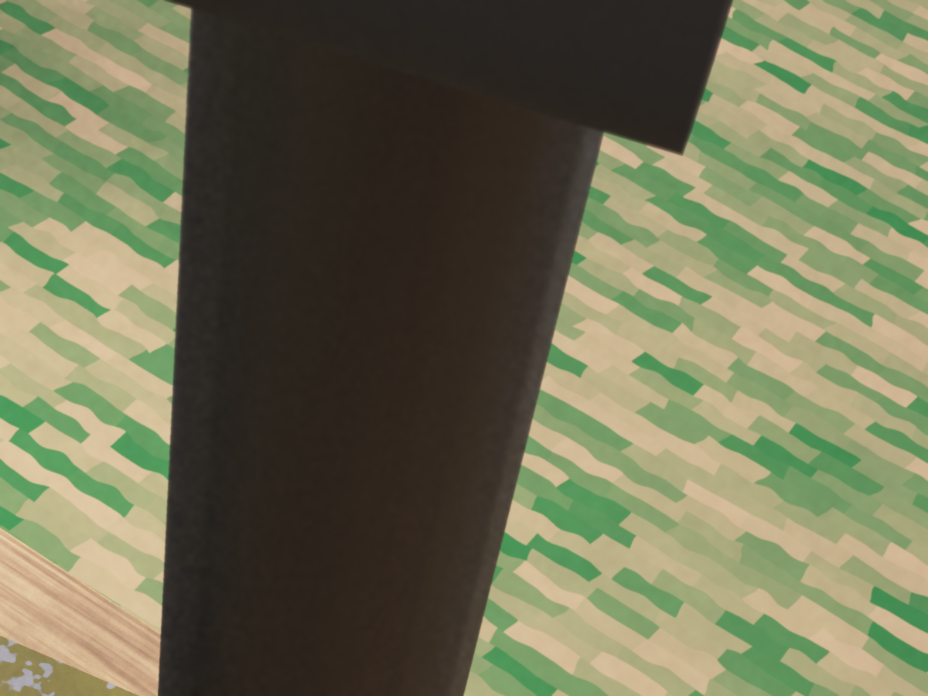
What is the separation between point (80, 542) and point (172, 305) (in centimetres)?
26.7

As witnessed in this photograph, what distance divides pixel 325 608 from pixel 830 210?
2.043m

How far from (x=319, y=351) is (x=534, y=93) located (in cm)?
6.2

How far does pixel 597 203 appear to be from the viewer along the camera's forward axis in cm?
231.9

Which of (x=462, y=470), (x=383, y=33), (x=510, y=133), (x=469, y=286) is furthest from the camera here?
(x=462, y=470)

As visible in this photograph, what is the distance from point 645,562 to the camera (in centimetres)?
201.3

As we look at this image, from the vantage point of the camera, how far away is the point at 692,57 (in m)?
0.246

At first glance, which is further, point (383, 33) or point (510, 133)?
point (510, 133)

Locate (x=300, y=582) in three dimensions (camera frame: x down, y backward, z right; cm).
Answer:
(3.1, -35.6, -2.1)

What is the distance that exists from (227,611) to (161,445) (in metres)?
1.654

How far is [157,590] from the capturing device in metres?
1.907

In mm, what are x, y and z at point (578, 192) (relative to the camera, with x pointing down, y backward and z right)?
(-18, -309, 13)

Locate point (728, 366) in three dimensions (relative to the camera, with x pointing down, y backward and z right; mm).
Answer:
(15, -2192, 212)

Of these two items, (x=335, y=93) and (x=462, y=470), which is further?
(x=462, y=470)

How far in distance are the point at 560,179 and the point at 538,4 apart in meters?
0.053

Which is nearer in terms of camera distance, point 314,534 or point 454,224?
point 454,224

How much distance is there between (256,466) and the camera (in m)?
0.338

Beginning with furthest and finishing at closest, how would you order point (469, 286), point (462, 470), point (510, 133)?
point (462, 470) → point (469, 286) → point (510, 133)

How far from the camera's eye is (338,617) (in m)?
0.362

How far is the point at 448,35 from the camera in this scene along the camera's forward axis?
0.253 meters

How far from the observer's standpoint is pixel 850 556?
6.746 ft

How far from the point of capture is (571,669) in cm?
192.2

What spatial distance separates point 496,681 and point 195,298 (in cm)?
159.5
